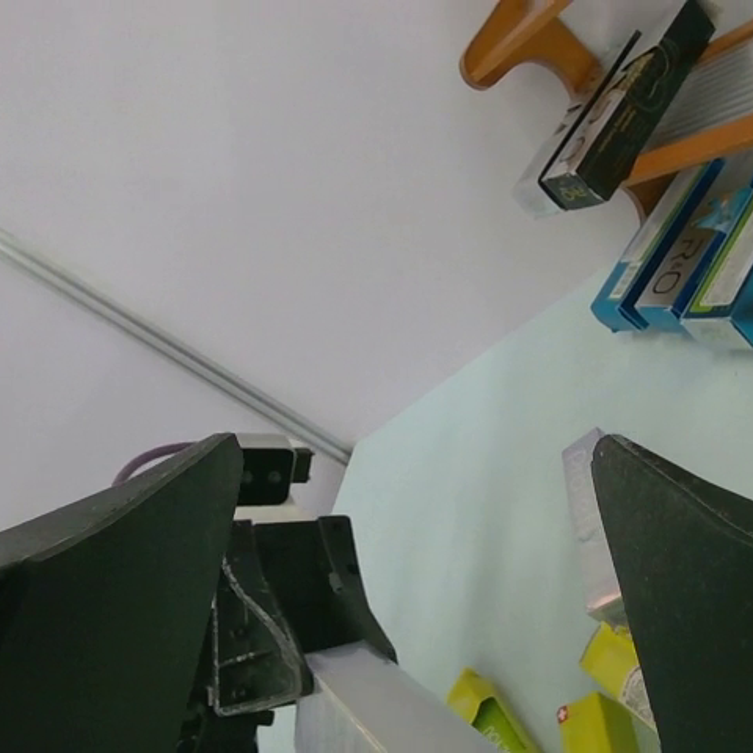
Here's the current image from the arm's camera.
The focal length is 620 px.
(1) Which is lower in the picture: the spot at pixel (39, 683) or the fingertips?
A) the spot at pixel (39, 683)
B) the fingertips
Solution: A
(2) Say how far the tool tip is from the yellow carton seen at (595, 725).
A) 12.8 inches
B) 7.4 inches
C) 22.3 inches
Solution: A
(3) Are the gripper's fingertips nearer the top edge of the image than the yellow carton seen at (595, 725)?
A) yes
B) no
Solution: A
